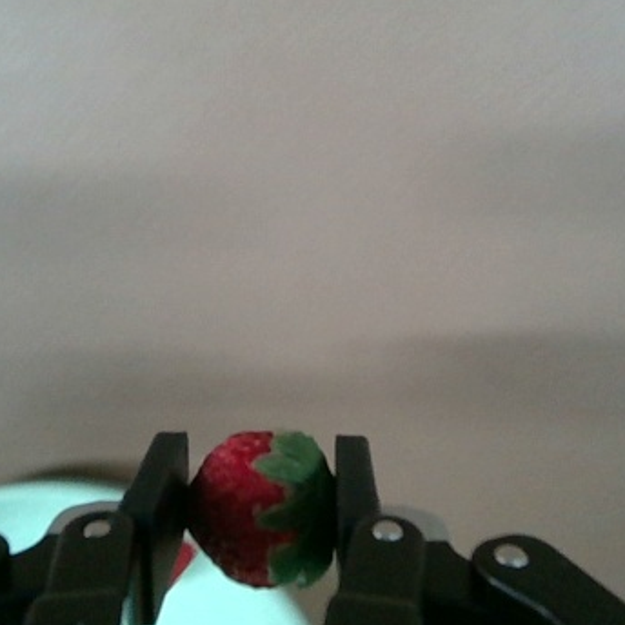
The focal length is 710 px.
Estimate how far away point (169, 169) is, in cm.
24.9
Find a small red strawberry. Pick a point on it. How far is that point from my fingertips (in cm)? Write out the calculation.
Where the fingertips would meet: pixel (259, 501), depth ≈ 16.4 cm
Small red strawberry: pixel (258, 509), depth ≈ 13.5 cm
Ahead = object depth - fingertip depth = 13.5 - 16.4 = -2.9 cm
Right of the fingertips ≈ 0.2 cm
Down from the fingertips ≈ -0.9 cm
Total distance = √(ahead² + right² + down²) = √((-2.9)² + 0.2² + (-0.9)²) = 3.0 cm
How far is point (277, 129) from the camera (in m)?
0.243
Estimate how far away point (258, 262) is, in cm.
25.3
